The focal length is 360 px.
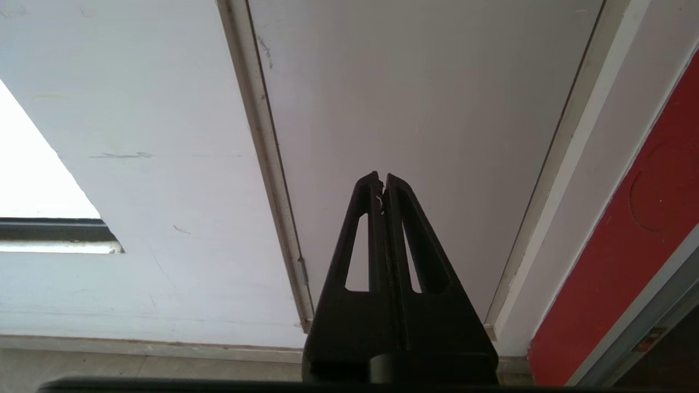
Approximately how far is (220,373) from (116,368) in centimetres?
37.1

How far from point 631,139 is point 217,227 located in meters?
0.809

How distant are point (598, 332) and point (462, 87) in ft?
1.809

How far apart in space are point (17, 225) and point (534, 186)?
1284mm

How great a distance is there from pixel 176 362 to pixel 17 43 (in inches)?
40.42

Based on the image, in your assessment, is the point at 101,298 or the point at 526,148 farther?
the point at 101,298

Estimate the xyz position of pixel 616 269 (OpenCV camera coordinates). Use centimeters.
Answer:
(48.7, 12.7, 64.4)

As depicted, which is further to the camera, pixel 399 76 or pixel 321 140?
pixel 321 140

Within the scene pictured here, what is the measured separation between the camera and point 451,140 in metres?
0.649

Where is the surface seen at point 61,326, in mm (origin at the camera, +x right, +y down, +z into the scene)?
(-966, 422, 1174)

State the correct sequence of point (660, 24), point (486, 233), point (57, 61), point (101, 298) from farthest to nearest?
point (101, 298) → point (486, 233) → point (57, 61) → point (660, 24)

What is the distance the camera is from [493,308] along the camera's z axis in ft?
3.204

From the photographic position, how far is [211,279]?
0.923 metres

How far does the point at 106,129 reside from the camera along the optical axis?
64.7cm

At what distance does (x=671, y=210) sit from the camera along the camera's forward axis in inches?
20.70

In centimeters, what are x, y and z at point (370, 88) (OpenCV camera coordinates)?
(3.4, -18.8, 59.8)

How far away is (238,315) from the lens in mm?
1032

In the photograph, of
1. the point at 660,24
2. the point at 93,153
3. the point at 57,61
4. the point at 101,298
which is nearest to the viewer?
the point at 660,24

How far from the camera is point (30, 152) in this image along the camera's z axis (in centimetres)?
78.1

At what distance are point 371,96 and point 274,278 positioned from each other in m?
0.530

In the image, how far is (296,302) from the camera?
0.976m

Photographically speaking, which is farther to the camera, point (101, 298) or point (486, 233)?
point (101, 298)

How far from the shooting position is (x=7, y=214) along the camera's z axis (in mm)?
930
